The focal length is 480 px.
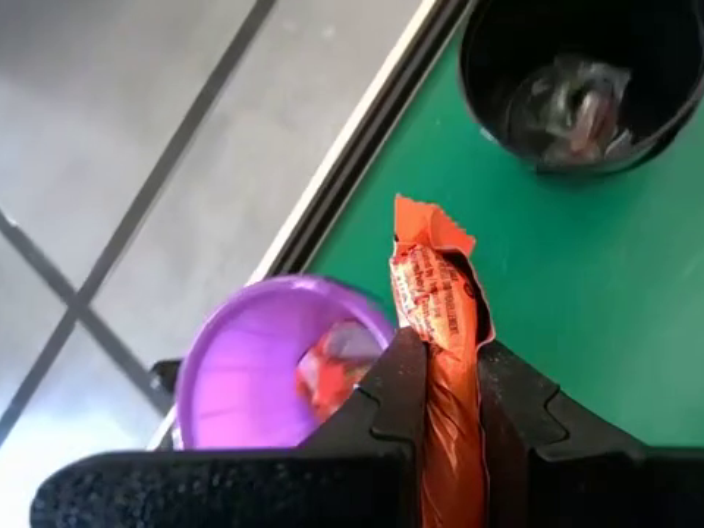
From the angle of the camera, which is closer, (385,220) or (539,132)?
(539,132)

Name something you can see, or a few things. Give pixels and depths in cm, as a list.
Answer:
- orange-wrapped candy (434, 317): 9.6 cm
- black bowl (588, 77): 34.5 cm

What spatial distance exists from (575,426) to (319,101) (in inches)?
58.32

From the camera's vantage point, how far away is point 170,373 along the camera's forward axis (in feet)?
1.546

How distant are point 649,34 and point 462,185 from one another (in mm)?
170

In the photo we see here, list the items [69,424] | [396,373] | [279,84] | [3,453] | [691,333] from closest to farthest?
[396,373], [691,333], [279,84], [69,424], [3,453]

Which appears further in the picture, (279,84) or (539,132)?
(279,84)

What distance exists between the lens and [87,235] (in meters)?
1.794

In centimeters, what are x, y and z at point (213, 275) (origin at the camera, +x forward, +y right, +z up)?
(153.1, -42.7, -3.5)

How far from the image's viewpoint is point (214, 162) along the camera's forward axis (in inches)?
62.65

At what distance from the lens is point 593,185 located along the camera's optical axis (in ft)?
1.168

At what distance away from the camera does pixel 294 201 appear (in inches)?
56.61

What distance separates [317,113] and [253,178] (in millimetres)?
284

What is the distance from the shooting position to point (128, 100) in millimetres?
1791

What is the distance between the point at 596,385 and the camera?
1.108ft

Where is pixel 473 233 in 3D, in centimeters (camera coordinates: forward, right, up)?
(39.2, 10.2, 2.5)

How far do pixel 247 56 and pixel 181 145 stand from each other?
1.215ft

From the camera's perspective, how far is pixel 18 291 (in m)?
1.912
